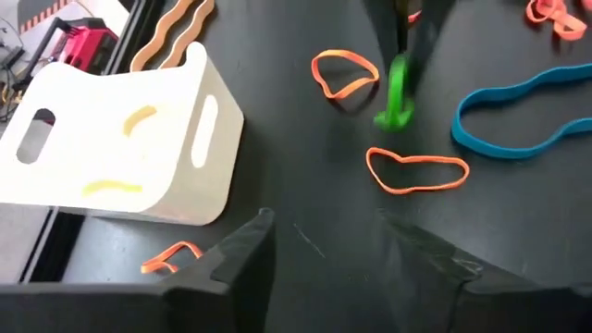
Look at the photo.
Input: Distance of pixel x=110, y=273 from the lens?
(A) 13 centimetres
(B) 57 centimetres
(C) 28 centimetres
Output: (C) 28 centimetres
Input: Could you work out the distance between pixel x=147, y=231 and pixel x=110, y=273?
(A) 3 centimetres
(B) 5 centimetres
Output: (B) 5 centimetres
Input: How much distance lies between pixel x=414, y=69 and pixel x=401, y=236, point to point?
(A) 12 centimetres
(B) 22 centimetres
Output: (A) 12 centimetres
